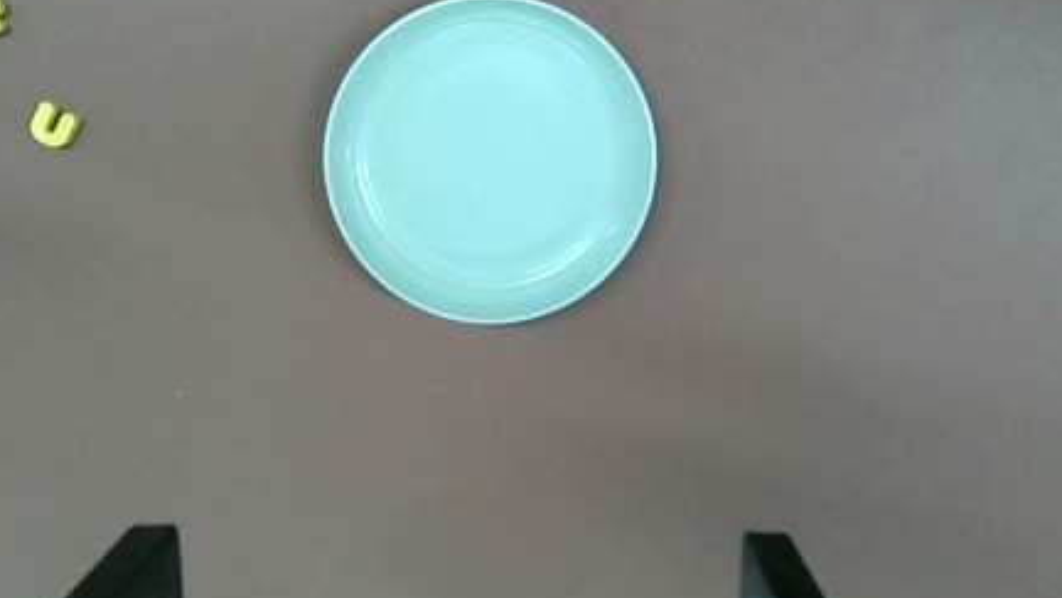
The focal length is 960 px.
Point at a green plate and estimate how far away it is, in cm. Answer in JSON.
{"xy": [490, 161], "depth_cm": 58.9}
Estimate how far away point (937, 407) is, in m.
0.63
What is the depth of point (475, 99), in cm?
58.3
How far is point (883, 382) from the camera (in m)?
0.63
